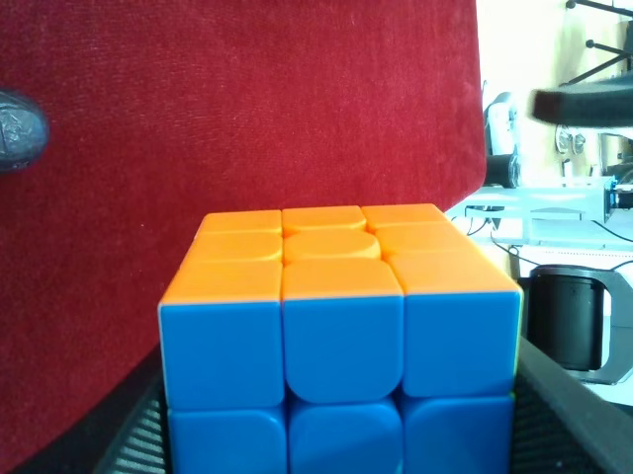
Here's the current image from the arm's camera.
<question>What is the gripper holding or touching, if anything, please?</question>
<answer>A puzzle cube.</answer>
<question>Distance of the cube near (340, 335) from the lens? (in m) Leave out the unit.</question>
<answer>0.085</answer>
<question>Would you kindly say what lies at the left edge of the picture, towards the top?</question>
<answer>It is a dark, rounded object, only partly in view.</answer>
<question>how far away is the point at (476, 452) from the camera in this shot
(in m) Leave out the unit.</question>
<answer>0.076</answer>
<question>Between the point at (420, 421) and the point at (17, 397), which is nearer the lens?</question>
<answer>point at (420, 421)</answer>
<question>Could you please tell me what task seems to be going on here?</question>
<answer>The gripper seems to be handling a puzzle cube above or near a red surface.</answer>
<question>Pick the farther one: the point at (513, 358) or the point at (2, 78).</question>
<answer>point at (2, 78)</answer>
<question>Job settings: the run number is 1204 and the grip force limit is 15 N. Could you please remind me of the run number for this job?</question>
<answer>Run number 1204.</answer>
